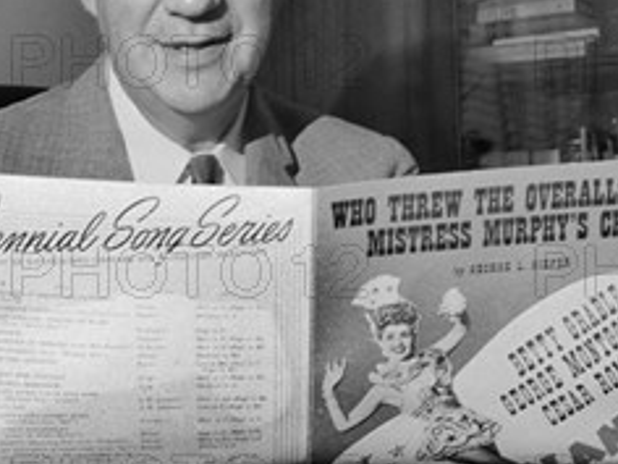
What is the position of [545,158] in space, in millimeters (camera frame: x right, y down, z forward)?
(398, -124, 2558)

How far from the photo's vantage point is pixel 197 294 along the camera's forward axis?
813mm

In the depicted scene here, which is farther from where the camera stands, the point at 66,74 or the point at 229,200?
the point at 66,74

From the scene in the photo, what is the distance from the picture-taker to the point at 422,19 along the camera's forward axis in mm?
2574

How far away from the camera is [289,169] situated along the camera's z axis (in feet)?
4.47

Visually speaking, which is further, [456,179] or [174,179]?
[174,179]

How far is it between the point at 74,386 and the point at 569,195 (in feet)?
0.94

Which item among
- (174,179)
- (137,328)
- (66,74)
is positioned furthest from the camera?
(66,74)

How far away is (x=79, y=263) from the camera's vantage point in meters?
0.80

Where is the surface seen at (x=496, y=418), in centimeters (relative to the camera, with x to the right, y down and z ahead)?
(10, 10, 85)

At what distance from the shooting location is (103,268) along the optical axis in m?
0.80

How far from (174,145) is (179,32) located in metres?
0.10

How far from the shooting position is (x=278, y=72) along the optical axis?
270 centimetres

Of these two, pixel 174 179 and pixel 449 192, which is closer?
pixel 449 192

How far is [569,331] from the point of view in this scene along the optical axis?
856 millimetres

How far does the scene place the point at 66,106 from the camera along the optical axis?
127 centimetres

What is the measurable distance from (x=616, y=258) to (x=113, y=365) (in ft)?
0.92

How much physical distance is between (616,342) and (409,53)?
5.75ft

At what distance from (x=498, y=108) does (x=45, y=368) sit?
1.85m

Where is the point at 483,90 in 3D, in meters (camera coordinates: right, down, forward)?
(0.30, -0.24, 2.58)

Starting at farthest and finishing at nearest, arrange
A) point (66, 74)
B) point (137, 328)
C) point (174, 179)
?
1. point (66, 74)
2. point (174, 179)
3. point (137, 328)

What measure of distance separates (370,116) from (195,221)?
185 centimetres

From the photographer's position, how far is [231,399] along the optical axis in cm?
83
